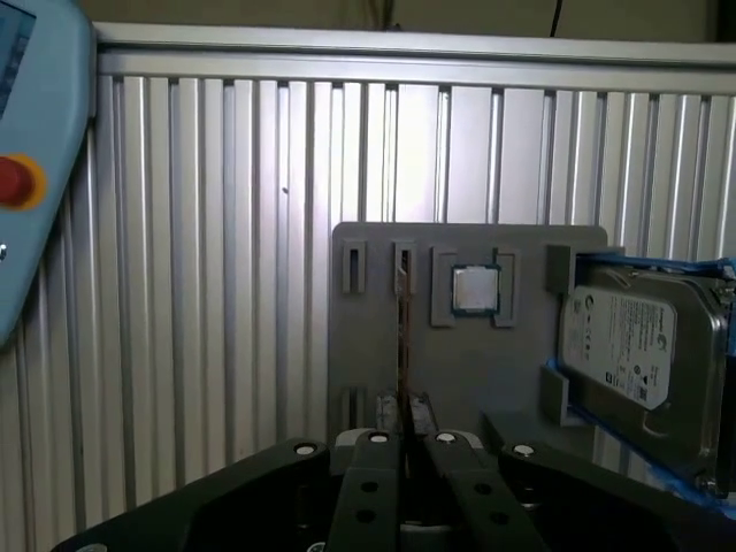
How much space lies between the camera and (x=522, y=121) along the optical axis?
13.16 inches

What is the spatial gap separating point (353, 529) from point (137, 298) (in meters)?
0.32

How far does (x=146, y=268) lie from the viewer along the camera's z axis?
1.107ft

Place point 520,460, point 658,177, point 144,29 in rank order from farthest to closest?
point 658,177
point 144,29
point 520,460

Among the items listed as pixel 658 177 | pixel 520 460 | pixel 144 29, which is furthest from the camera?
pixel 658 177

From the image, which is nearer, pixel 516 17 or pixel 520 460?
pixel 520 460

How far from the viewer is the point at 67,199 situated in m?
0.33

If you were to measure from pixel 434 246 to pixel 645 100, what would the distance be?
0.19m

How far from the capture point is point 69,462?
13.87 inches

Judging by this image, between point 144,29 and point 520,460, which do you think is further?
point 144,29

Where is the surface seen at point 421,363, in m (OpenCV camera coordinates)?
(0.039, 0.062, 0.342)

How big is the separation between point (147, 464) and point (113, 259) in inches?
6.36

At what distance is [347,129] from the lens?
1.088 feet

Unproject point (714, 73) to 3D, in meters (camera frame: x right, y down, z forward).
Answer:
(0.257, -0.155, 0.335)

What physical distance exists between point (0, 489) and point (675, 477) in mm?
465

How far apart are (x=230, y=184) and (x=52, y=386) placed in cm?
21.0

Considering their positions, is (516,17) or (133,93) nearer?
(133,93)

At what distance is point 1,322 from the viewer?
309 millimetres

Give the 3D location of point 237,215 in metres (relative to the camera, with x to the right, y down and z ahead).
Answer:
(-0.097, -0.049, 0.336)

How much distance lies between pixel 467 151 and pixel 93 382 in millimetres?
333

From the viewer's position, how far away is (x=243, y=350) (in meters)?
0.35

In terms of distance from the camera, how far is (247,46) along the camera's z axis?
0.32m

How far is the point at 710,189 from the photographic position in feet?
1.13
